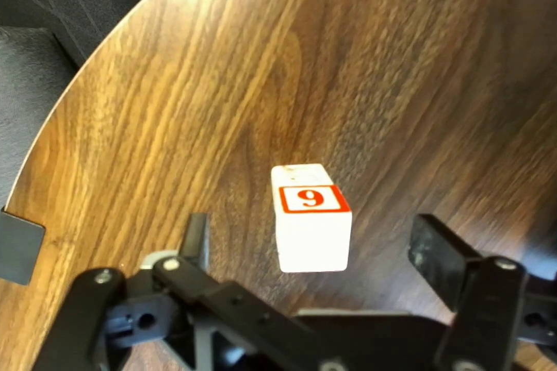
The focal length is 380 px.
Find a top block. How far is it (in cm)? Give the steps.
Location: (313, 241)
Opposite edges: (275, 220), (351, 215)
Size in pixels = √((351 - 275)² + (220 - 215)²) = 76 px
Actual size ≈ 3.3 cm
Depth = focal length · actual size / size in pixels = 380 · 3.3 / 76 = 16.5 cm
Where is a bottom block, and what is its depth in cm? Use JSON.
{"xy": [299, 174], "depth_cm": 20.1}
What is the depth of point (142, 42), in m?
0.188
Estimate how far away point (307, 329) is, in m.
0.079
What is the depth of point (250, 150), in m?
0.212
